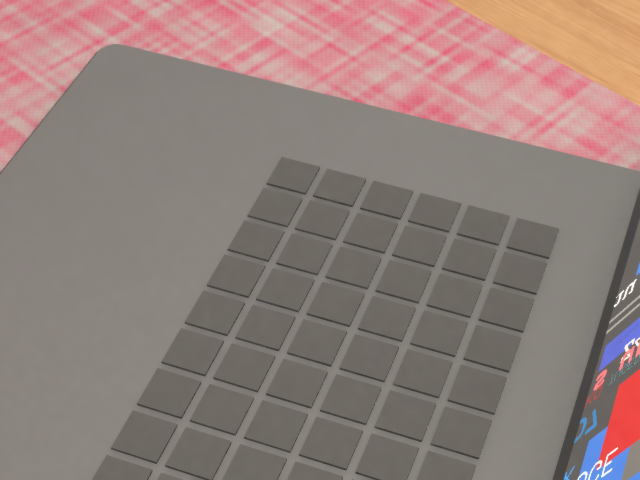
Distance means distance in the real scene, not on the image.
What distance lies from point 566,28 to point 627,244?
1469 millimetres

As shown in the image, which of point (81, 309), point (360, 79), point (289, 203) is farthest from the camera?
point (360, 79)

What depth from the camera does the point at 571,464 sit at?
41.9 cm

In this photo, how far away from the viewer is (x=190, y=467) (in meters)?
0.429

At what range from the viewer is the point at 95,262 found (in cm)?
49.3

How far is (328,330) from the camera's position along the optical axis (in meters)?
0.470

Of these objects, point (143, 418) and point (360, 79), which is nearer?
point (143, 418)

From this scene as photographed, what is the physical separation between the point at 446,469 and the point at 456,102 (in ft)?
0.652

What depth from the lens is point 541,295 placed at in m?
0.484

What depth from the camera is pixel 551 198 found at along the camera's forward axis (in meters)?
0.519

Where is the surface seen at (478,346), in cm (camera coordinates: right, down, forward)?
(5.4, 3.6, 46.5)

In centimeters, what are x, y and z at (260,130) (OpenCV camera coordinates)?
(-2.4, -4.4, 54.5)

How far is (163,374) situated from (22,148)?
0.131m

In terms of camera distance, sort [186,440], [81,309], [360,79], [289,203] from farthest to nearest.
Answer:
[360,79] → [289,203] → [81,309] → [186,440]

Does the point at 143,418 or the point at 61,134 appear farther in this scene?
the point at 61,134

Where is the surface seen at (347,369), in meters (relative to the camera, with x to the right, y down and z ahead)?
(0.009, 0.044, 0.458)

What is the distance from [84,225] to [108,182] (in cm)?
2.4

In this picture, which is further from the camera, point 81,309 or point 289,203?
point 289,203

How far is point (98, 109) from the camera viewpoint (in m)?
0.553

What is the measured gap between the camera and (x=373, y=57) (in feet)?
1.965

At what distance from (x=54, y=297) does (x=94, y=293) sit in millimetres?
14

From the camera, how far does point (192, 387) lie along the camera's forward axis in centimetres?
45.1
